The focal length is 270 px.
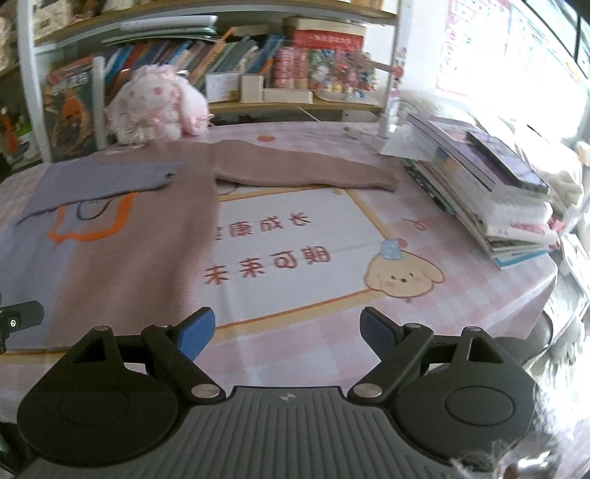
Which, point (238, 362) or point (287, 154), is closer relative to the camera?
point (238, 362)

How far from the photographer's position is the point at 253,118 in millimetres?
817

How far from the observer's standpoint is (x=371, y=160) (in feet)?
1.61

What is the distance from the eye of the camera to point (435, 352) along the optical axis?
0.08 meters

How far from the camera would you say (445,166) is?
1.114 ft

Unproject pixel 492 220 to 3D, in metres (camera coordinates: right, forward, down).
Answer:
(0.245, 0.257, -0.029)

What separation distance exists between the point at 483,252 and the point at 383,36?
686 millimetres

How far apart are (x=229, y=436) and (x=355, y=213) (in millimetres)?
342

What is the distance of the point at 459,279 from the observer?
0.916ft

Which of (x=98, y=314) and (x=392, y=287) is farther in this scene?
(x=392, y=287)

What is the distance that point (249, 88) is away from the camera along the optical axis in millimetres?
594

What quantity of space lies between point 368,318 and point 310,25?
729 millimetres

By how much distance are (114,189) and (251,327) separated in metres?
0.31

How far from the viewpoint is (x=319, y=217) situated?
0.35 metres

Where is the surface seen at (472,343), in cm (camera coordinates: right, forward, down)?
(6.3, 7.3, 3.3)

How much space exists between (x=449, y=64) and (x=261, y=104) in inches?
37.05

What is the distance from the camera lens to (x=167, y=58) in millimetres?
507

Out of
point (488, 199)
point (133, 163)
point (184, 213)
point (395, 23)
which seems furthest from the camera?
point (395, 23)

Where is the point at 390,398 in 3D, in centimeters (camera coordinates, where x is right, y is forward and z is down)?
(2.5, 5.4, 3.7)

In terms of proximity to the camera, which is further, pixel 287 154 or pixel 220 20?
pixel 220 20

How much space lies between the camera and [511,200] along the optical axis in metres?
0.24

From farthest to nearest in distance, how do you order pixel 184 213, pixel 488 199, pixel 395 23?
pixel 395 23, pixel 184 213, pixel 488 199

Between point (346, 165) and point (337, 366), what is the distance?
344 millimetres
